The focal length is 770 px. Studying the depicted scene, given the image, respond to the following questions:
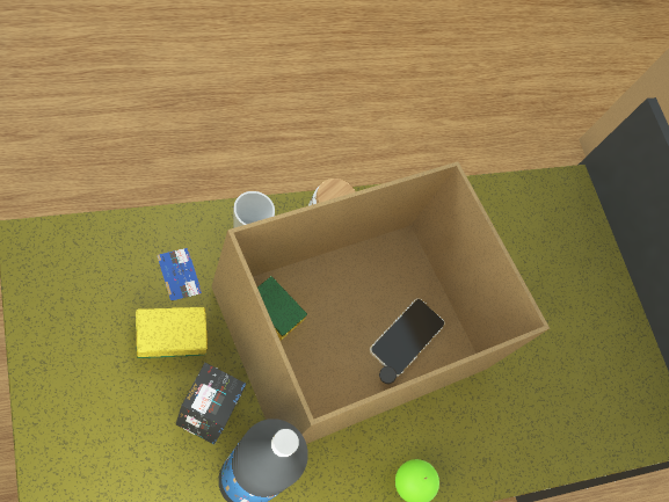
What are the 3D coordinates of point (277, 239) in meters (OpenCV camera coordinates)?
(-0.089, -0.018, 1.196)

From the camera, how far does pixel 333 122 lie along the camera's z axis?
93.21 inches

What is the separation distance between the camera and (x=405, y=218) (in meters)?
1.378

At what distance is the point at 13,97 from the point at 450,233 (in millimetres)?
1426

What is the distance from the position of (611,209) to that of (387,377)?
607 millimetres

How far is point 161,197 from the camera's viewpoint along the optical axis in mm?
2115

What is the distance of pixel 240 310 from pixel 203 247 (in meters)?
0.199

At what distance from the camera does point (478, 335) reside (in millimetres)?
1332

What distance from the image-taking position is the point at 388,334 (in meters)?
1.319

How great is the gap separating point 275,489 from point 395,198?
52.3cm

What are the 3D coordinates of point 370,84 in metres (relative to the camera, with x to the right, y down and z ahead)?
(0.114, -0.534, 2.466)

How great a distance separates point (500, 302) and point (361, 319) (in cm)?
23.8

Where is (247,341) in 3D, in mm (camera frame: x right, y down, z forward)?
(-134, 139, 1175)

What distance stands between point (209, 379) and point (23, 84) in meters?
1.441

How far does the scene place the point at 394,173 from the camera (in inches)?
92.34

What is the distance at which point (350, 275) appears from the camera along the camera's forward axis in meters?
1.357

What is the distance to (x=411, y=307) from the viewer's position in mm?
1351

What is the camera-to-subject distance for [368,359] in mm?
1299
